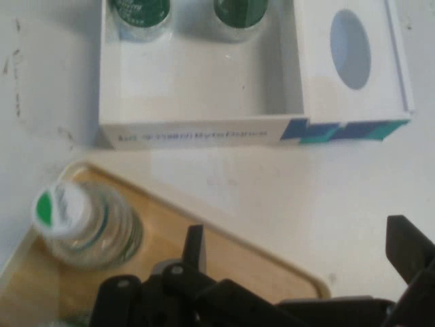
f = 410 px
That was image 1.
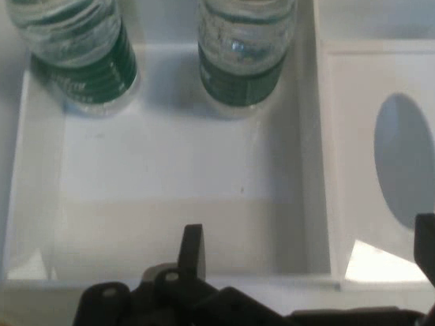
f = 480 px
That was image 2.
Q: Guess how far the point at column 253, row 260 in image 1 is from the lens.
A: ~425 mm.
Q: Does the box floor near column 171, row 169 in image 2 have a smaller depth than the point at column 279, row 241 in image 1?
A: Yes.
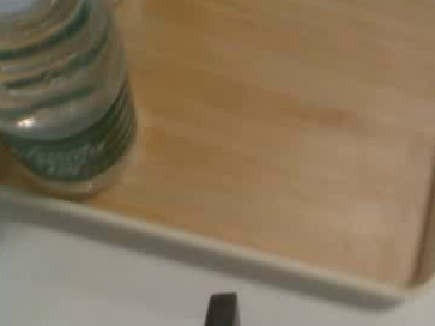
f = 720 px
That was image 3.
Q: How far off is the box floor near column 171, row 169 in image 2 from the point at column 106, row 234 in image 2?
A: ~69 mm.
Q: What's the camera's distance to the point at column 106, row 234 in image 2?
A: ~364 mm.
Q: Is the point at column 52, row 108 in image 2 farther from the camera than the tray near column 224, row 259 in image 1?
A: No.
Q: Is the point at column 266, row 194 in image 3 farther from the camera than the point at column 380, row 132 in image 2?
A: Yes.
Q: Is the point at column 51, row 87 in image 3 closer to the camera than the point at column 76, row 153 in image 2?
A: Yes.
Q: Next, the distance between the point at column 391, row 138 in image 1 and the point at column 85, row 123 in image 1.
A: ~346 mm.
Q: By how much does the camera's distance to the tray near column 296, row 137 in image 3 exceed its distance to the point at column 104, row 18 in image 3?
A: ~131 mm.
